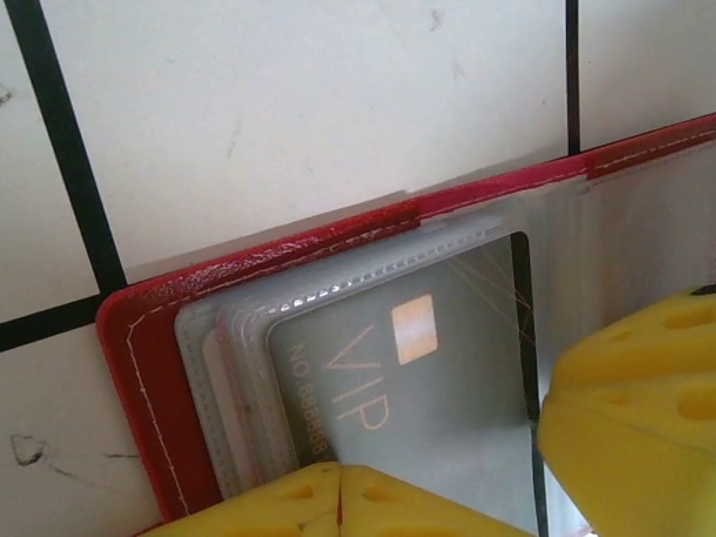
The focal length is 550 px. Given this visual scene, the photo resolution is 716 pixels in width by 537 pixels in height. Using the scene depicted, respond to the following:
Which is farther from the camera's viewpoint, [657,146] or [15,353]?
[657,146]

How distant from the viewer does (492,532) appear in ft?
0.219

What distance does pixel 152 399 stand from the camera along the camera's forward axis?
80 mm

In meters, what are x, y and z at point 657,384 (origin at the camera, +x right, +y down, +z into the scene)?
(0.052, 0.020, 0.096)

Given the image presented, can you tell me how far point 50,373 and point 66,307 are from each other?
0.010 metres

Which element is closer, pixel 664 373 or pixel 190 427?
pixel 190 427

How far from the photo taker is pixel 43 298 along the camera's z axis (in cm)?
7.3

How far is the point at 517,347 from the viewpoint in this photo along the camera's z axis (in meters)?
0.109

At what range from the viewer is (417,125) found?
0.330 feet

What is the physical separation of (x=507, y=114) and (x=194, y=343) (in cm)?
7.5

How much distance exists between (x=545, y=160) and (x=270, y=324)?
7.3 centimetres

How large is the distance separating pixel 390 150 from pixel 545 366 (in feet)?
0.186

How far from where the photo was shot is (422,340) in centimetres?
9.5

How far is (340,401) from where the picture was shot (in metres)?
0.089

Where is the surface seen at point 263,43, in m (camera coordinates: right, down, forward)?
(-0.014, -0.034, 0.083)

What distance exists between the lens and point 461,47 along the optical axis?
0.102 metres
